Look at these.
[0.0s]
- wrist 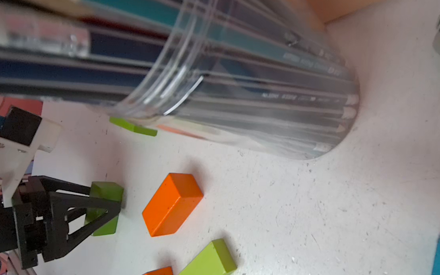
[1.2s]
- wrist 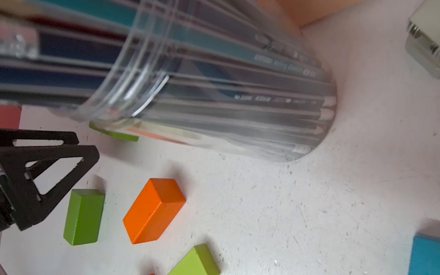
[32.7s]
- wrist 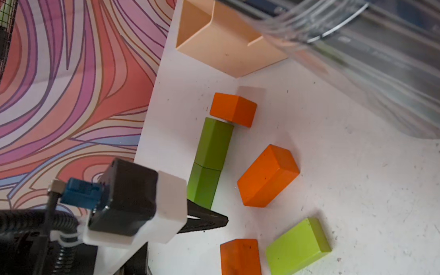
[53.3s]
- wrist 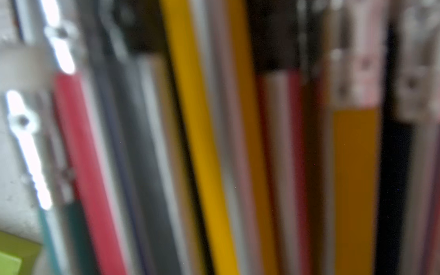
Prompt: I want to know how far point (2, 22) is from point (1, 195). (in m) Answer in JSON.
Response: {"estimate_m": 0.076}

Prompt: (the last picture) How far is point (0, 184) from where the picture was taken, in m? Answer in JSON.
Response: {"estimate_m": 0.143}

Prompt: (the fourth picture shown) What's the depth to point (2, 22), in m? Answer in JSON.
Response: {"estimate_m": 0.146}

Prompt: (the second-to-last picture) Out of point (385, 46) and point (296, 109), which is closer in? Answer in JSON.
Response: {"estimate": "point (385, 46)"}

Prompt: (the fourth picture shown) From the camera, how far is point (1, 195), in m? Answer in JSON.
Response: {"estimate_m": 0.142}

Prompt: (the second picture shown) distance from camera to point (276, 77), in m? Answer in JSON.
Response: {"estimate_m": 0.132}

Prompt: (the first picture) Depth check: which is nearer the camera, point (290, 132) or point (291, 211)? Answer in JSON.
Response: {"estimate": "point (290, 132)"}

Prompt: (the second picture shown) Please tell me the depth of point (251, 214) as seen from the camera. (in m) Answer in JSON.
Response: {"estimate_m": 0.218}

